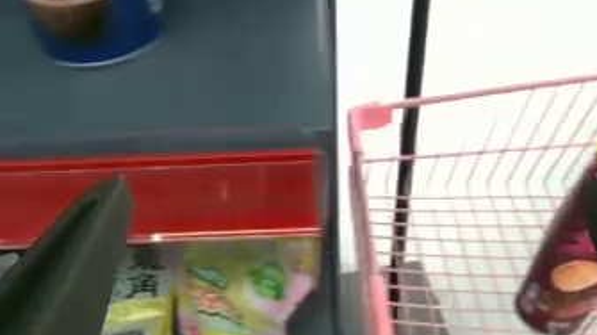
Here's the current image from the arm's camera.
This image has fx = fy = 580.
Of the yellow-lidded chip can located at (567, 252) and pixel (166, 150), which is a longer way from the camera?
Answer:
The yellow-lidded chip can located at (567, 252)
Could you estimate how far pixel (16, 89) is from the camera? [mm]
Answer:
273 millimeters
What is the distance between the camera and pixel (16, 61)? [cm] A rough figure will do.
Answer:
29 centimeters
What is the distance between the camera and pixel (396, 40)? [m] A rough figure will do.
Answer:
1.99 meters
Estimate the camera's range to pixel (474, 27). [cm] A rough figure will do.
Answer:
202 centimeters
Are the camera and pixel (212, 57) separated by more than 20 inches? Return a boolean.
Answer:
False
